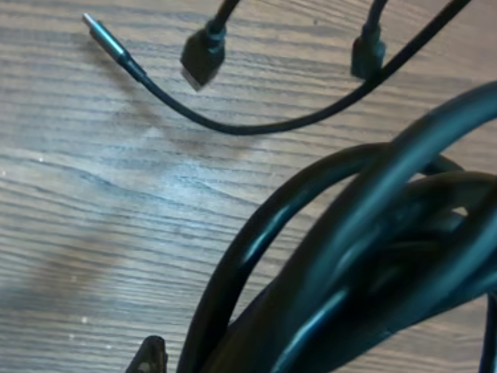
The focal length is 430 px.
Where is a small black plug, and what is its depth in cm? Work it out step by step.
Pixel: (203, 52)
Opposite edges: (189, 82), (215, 30)
Span in pixels = sqrt((215 - 189)^2 + (82 - 30)^2) = 58 px
True span: about 3.6 cm
Depth = focal length * true span / span in pixels = 430 * 3.6 / 58 = 26.7 cm
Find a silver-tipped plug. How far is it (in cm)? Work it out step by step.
Pixel: (100, 35)
Opposite edges: (83, 16), (124, 59)
Span in pixels = sqrt((124 - 83)^2 + (59 - 16)^2) = 59 px
True span: about 3.3 cm
Depth = focal length * true span / span in pixels = 430 * 3.3 / 59 = 24.1 cm
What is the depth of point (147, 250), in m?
0.24
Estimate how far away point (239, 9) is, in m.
0.27
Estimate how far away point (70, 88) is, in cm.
23.5
